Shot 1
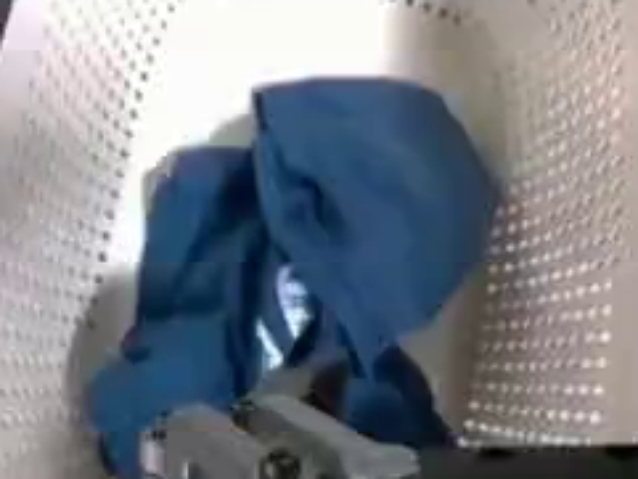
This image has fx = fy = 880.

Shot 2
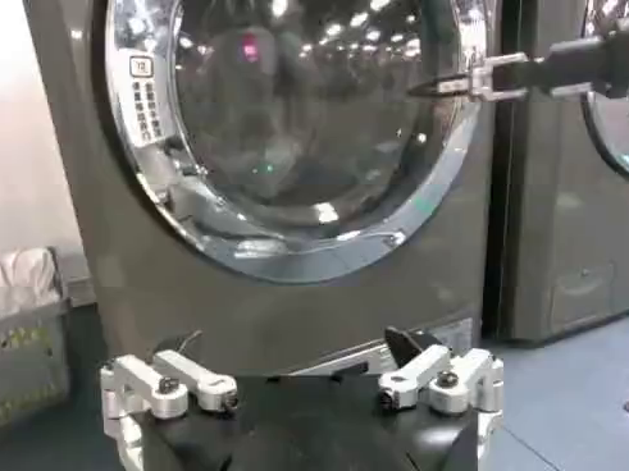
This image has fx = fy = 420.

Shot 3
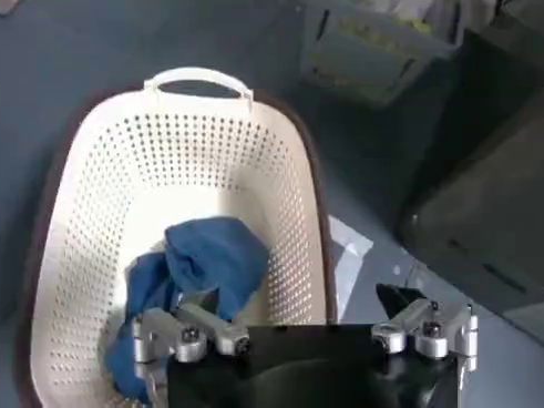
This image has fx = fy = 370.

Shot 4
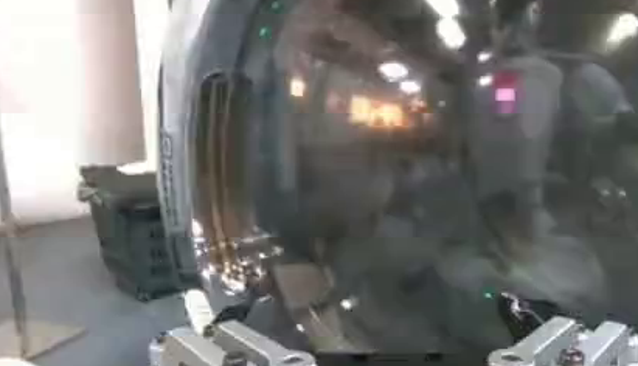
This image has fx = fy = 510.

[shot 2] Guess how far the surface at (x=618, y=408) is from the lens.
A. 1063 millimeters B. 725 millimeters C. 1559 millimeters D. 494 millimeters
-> B
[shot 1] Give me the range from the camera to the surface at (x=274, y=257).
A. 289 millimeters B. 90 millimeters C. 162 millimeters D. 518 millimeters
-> D
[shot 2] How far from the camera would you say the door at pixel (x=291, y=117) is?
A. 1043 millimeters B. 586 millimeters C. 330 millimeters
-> B
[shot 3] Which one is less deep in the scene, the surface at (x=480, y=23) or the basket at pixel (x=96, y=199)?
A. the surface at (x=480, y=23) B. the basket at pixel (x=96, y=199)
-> B
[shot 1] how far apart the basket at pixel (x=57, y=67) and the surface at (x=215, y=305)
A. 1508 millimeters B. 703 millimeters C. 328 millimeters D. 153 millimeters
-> D
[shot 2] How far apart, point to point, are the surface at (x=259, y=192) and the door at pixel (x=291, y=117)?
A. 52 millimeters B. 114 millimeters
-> B
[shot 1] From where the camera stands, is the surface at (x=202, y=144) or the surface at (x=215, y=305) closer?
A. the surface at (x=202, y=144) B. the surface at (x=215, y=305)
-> B
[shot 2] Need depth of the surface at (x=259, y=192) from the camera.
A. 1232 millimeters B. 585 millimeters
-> B
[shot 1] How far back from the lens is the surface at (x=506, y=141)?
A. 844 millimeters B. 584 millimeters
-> B
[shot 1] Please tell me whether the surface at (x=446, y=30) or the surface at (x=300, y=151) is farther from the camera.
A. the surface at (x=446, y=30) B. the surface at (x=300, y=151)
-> A
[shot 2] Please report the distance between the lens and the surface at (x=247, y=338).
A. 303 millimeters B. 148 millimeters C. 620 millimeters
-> C
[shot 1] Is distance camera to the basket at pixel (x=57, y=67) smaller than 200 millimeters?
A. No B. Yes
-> A
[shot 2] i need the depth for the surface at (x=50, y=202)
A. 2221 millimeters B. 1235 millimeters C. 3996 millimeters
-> B
